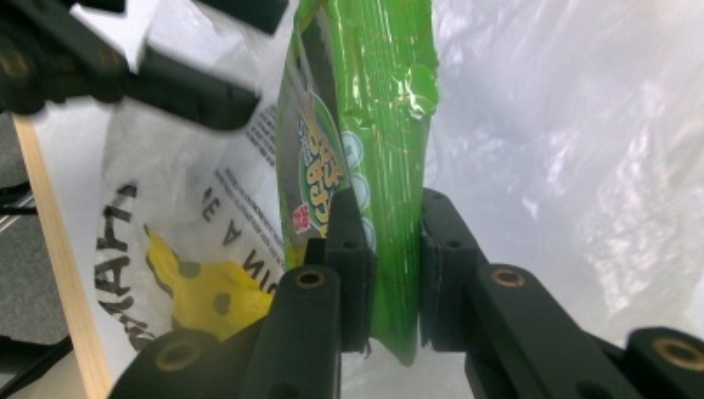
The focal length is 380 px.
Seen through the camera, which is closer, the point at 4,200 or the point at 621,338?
the point at 621,338

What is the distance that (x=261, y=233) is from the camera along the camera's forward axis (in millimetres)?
231

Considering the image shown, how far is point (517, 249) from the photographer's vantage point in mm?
192

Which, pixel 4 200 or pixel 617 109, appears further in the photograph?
pixel 4 200

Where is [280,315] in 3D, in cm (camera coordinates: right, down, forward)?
(-1.2, 1.9, 6.2)

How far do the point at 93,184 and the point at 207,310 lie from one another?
157 millimetres

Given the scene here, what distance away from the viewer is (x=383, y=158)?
8.5cm

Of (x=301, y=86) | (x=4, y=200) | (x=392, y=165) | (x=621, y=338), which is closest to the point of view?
(x=392, y=165)

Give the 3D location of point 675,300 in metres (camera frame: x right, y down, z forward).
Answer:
(0.146, 0.045, 0.170)

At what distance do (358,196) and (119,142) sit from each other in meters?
0.27

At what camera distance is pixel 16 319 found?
1.04 m

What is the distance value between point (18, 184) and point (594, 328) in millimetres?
1535

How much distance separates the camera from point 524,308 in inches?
2.41

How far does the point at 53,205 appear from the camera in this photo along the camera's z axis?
299mm

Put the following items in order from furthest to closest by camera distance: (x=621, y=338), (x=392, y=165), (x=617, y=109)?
1. (x=617, y=109)
2. (x=621, y=338)
3. (x=392, y=165)

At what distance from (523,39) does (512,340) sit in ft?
0.75

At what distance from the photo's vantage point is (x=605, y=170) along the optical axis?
19.6 cm

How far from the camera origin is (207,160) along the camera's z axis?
0.26m

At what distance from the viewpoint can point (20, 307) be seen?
1054mm

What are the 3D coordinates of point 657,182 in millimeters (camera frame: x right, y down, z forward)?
(155, -8, 190)

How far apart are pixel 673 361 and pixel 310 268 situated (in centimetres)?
5.8

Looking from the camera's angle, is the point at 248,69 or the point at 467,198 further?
the point at 248,69
